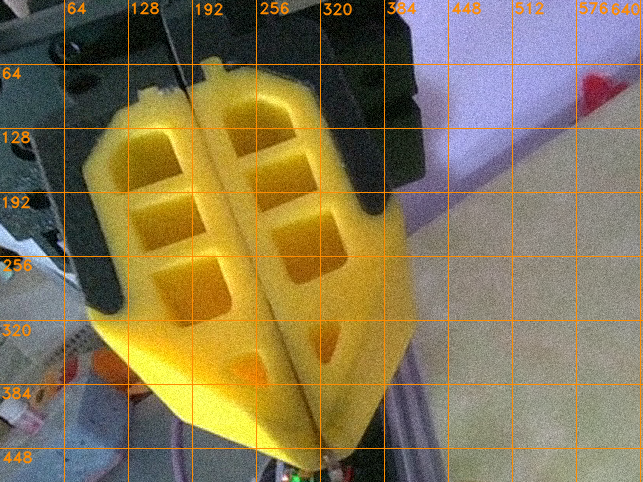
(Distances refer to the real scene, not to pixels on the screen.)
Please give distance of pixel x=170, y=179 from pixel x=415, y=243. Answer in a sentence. Pixel x=170, y=179 and pixel x=415, y=243 are 576 mm apart.
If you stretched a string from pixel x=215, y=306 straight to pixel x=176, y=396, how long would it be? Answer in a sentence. The vector from pixel x=215, y=306 to pixel x=176, y=396 has a length of 15 mm.
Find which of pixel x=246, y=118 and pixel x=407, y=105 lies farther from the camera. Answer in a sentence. Seen from the camera, of pixel x=246, y=118 and pixel x=407, y=105 the further one is pixel x=407, y=105.
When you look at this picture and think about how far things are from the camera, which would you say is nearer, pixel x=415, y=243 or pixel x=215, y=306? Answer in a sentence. Comparing how far pixel x=415, y=243 and pixel x=215, y=306 are from the camera, the nearer is pixel x=215, y=306.
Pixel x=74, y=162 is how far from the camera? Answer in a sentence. Pixel x=74, y=162 has a depth from the camera of 102 mm.
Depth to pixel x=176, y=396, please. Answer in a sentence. From the lens, pixel x=176, y=396 is about 96 mm away.
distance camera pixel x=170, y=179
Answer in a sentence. Looking through the camera, pixel x=170, y=179 is about 99 mm away.
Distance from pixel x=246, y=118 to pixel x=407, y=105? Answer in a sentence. The estimated distance from pixel x=246, y=118 to pixel x=407, y=105 is 61 mm.
